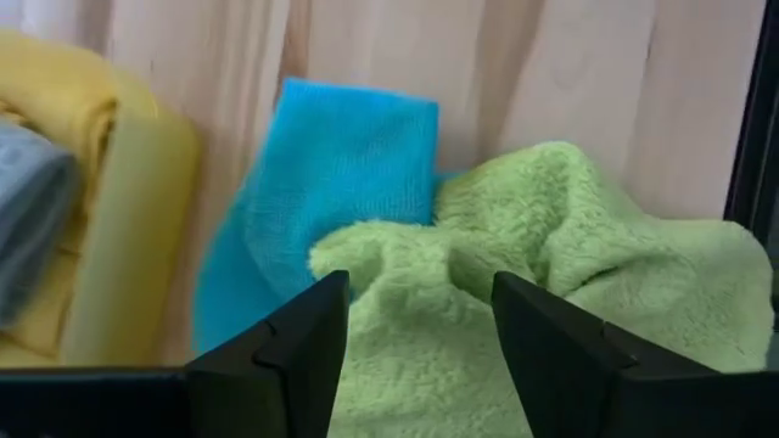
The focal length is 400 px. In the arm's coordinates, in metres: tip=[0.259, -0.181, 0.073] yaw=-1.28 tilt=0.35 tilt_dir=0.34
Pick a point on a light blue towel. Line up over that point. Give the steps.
Light blue towel: at (342, 170)
Going straight down, the gripper lands at: (425, 283)
Offset right in the image ≈ -0.029 m
Offset up in the image ≈ 0.038 m
Image right, in the arm's axes = (cos(yaw), sin(yaw)) = (cos(-1.28), sin(-1.28)) = (0.287, -0.958)
Image up, in the arm's axes = (-sin(yaw), cos(yaw)) = (0.958, 0.287)
Move = offset right × image right + offset up × image up = -0.029 × (0.287, -0.958) + 0.038 × (0.958, 0.287) = (0.028, 0.039) m
New position = tip + move = (0.259, -0.181) + (0.028, 0.039) = (0.287, -0.142) m
Length of the move = √(0.028² + 0.039²) = 0.048 m
Lined up before the move (within 0.02 m)? 0.048 ≥ 0.02, so no
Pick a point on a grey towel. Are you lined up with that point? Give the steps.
Grey towel: at (39, 169)
Going straight down, the gripper lands at: (425, 283)
Offset right in the image ≈ -0.116 m
Offset up in the image ≈ 0.036 m
Image right, in the arm's axes = (cos(yaw), sin(yaw)) = (cos(-1.28), sin(-1.28)) = (0.287, -0.958)
Image up, in the arm's axes = (-sin(yaw), cos(yaw)) = (0.958, 0.287)
Move = offset right × image right + offset up × image up = -0.116 × (0.287, -0.958) + 0.036 × (0.958, 0.287) = (0.001, 0.121) m
New position = tip + move = (0.259, -0.181) + (0.001, 0.121) = (0.260, -0.060) m
Length of the move = √(0.001² + 0.121²) = 0.121 m
Lined up (within 0.02 m)? 0.121 ≥ 0.02, so no
